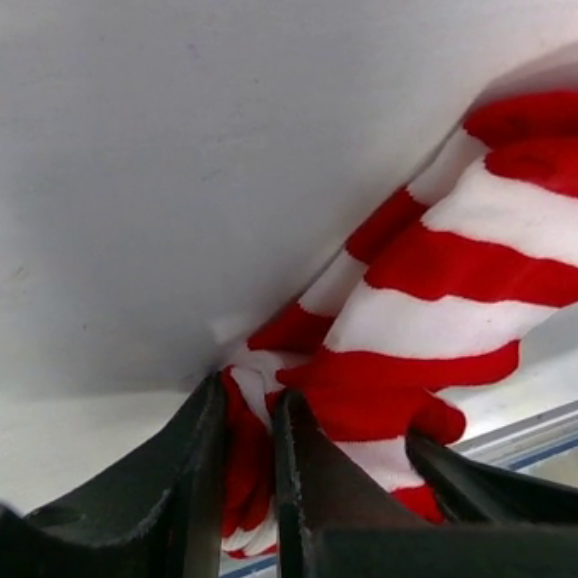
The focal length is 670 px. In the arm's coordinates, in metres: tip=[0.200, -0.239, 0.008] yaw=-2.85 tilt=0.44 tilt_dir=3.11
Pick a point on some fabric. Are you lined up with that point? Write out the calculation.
Fabric: at (558, 191)
Going straight down, the gripper lands at: (244, 372)
Gap right in the image ≈ 0.056 m
Gap up in the image ≈ 0.049 m
Image right, in the arm's axes = (cos(yaw), sin(yaw)) = (cos(-2.85), sin(-2.85)) = (-0.958, -0.287)
Image up, in the arm's axes = (-sin(yaw), cos(yaw)) = (0.287, -0.958)
Move = gap right * image right + gap up * image up = 0.056 * (-0.958, -0.287) + 0.049 * (0.287, -0.958) = (-0.040, -0.063) m
New position = tip + move = (0.200, -0.239) + (-0.040, -0.063) = (0.160, -0.302) m
Distance to move = sqrt((-0.040)^2 + (-0.063)^2) = 0.075 m
Lined up (within 0.02 m)? 0.075 >= 0.02, so no
